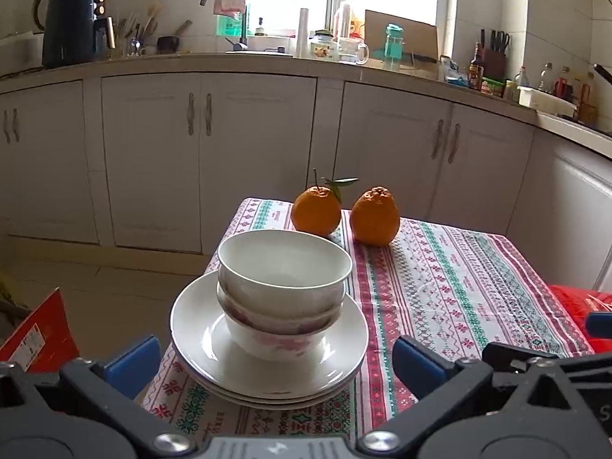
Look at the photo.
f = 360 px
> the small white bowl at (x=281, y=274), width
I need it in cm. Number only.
10.3
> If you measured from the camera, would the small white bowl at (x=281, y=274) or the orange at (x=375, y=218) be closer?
small white bowl
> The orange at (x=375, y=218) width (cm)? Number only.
7.9
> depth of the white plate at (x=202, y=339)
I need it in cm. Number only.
31.8
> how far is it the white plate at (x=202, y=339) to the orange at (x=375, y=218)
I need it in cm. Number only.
33.3
